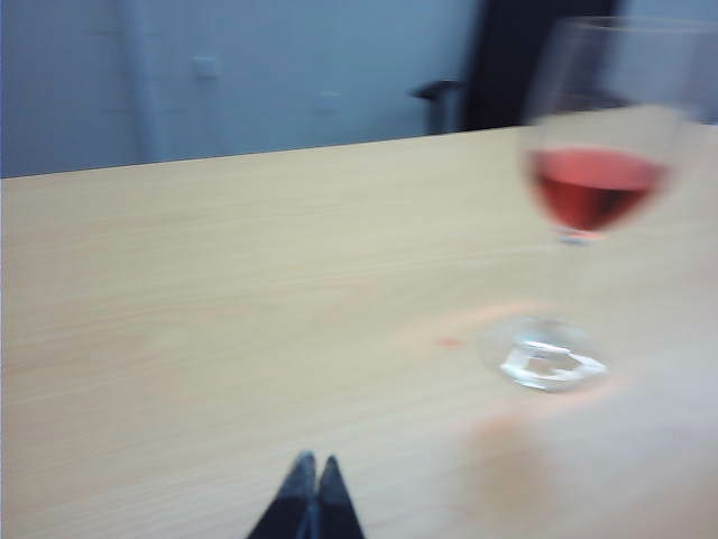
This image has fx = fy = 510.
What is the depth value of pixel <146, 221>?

0.514 m

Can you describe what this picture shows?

A blurry stemmed glass holding some red liquid stands on a pale tabletop, with the dark tips of a gripper at the bottom edge and a bluish wall behind.

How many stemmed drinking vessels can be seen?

Just one

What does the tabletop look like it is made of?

Light wood or wood laminate

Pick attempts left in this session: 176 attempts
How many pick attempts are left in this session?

There are 176 attempts left.

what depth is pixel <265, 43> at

1.673 m

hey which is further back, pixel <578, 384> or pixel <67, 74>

pixel <67, 74>

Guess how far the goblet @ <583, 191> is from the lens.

0.251 m

